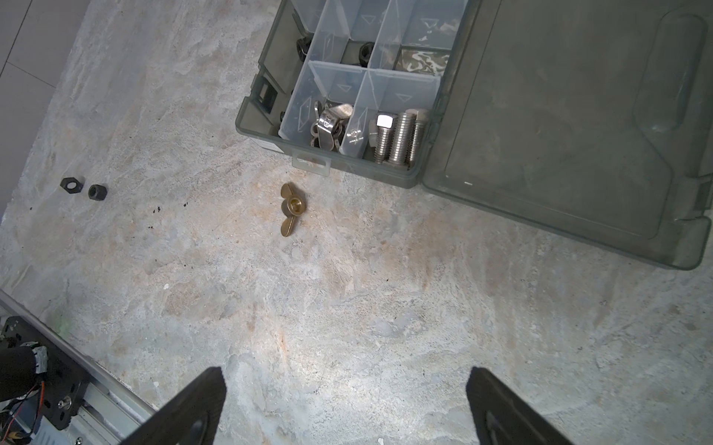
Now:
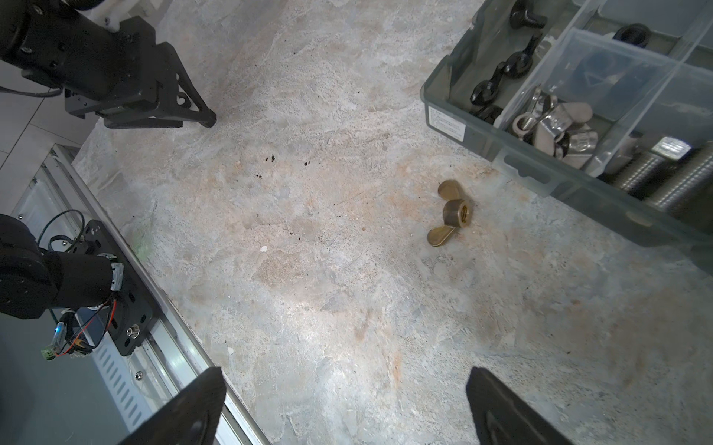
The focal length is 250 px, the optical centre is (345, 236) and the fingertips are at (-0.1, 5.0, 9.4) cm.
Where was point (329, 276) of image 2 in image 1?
[220, 289]
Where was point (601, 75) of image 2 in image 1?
[347, 84]
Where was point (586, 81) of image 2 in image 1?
[341, 89]
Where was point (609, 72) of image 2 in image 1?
[349, 81]
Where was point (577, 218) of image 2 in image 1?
[371, 183]
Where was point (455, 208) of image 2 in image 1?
[286, 203]
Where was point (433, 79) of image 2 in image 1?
[242, 117]
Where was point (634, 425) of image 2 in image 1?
[435, 314]
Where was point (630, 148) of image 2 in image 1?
[375, 127]
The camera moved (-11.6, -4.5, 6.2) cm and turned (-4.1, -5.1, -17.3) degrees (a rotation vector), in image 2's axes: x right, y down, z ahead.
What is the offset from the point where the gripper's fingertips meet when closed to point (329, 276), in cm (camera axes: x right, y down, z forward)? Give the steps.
In image 1: (220, 289)
Lens distortion: small
Corrected for the turn = (220, 289) rotated by (4.1, 5.1, 17.3) degrees = (240, 235)
Parallax in x = 240 - 329 = -89 px
Pixels from centre = 240 - 345 = -105 px
Depth = (focal length * move right - pixels from centre * move ahead) / parallax = (250 * (-11.6) - (-105) * 6.2) / (-89) = (-2900 - (-651)) / (-89) = -2249 / (-89) = 25.3 cm
Right of the camera ~ -1.6 cm
Down from the camera ~ 3.8 cm
Offset = (right, down, depth) - fingertips = (-1.6, 3.8, 25.3) - (-0.1, 5.0, 9.4) = (-1.5, -1.2, 15.9) cm
If I closed now, would that point be between the fingertips? no
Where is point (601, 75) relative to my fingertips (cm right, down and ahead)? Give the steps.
In image 1: (347, 84)
Lens distortion: small
Corrected for the turn = (347, 84) rotated by (4.1, 5.1, 17.3) degrees = (420, 68)
Parallax in x = 420 - 601 = -181 px
Pixels from centre = 420 - 345 = 75 px
Depth = (focal length * move right - pixels from centre * move ahead) / parallax = (250 * (-11.6) - 75 * 6.2) / (-181) = (-2900 - 465) / (-181) = -3365 / (-181) = 18.6 cm
Right of the camera ~ 19.0 cm
Down from the camera ~ -11.3 cm
Offset = (right, down, depth) - fingertips = (19.0, -11.3, 18.6) - (-0.1, 5.0, 9.4) = (19.1, -16.3, 9.2) cm
If I closed now, would that point be between the fingertips? no
